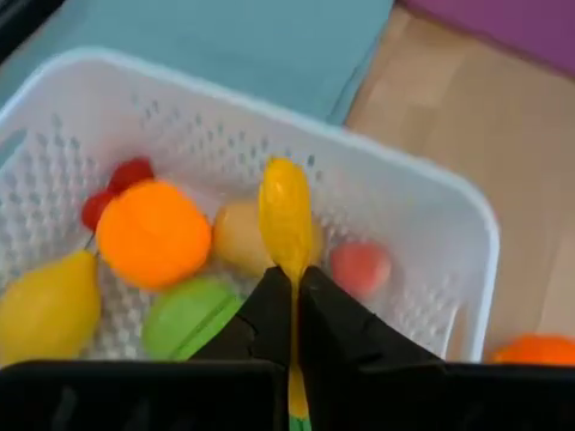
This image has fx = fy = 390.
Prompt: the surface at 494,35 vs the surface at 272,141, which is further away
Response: the surface at 494,35

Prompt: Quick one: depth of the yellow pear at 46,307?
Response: about 15.9 cm

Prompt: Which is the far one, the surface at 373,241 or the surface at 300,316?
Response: the surface at 373,241

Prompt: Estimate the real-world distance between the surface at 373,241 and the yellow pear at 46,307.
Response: about 15.8 cm

